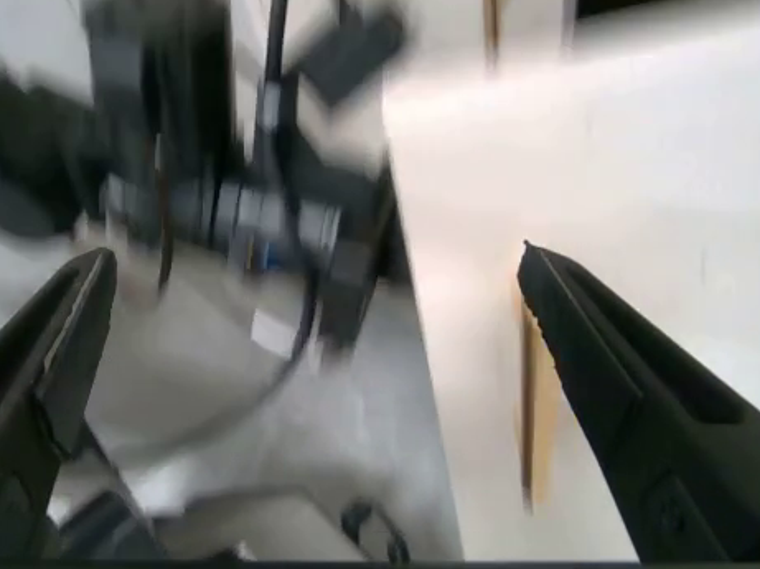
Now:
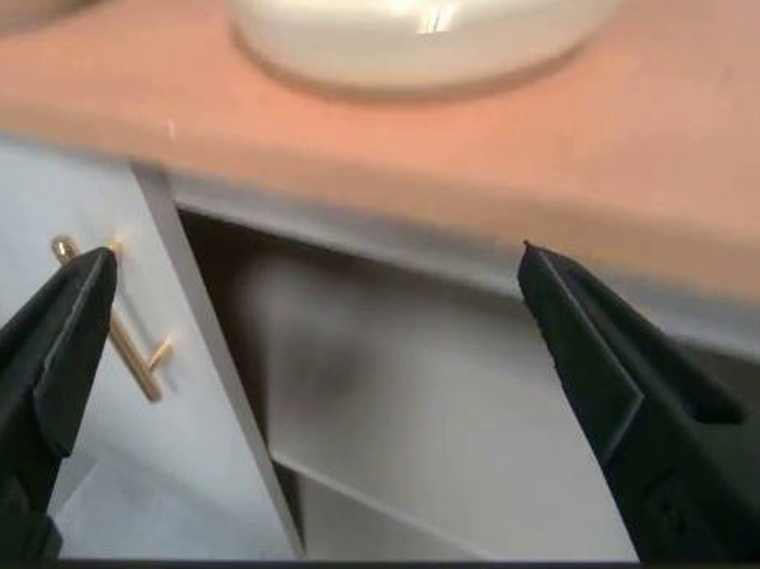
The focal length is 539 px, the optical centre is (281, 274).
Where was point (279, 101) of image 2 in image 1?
out of view
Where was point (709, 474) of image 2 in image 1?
on the gripper
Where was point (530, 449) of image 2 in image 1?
out of view
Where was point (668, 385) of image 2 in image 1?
on the gripper
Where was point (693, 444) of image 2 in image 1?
on the gripper
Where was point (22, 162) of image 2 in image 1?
out of view
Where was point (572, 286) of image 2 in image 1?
on the gripper
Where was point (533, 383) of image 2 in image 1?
out of view
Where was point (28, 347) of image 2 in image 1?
on the gripper
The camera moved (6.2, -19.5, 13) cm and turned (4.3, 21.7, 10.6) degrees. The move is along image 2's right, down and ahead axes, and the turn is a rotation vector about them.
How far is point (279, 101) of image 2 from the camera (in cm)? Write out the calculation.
In image 1: out of view, so can't triangulate
Depth: about 20.4 cm
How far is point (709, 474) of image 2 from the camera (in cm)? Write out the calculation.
In image 1: it moves with the camera, so can't triangulate
Depth: about 6.9 cm
